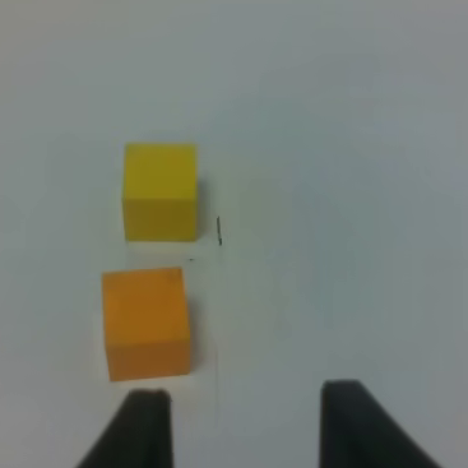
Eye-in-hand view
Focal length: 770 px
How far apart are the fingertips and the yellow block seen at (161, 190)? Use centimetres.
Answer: Around 28.4 centimetres to the yellow block seen at (161, 190).
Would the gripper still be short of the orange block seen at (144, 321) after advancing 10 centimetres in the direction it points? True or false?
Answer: true
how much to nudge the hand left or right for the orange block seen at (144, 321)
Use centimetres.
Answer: It comes to 2.8 centimetres to the left.
